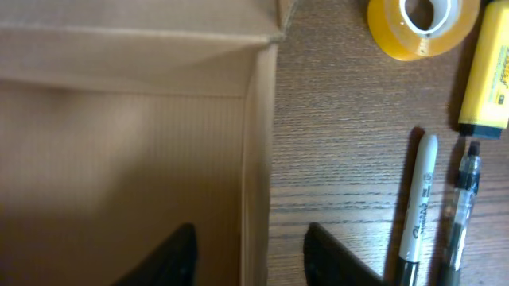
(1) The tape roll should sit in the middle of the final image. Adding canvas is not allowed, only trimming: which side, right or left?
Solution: left
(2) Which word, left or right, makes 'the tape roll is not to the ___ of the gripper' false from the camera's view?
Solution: right
